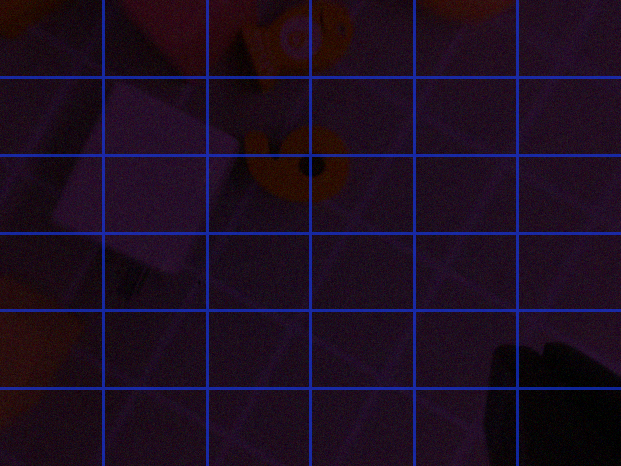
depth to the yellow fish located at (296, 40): 21.8 cm
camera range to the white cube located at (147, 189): 19.8 cm
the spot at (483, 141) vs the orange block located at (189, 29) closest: the orange block located at (189, 29)
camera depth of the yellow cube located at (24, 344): 19.1 cm
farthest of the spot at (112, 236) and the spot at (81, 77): the spot at (81, 77)
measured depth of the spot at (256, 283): 22.8 cm
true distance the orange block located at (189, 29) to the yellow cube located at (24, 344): 11.6 cm
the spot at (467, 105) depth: 23.4 cm
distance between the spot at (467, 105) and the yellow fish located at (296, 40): 7.2 cm
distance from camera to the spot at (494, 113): 23.5 cm
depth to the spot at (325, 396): 22.8 cm
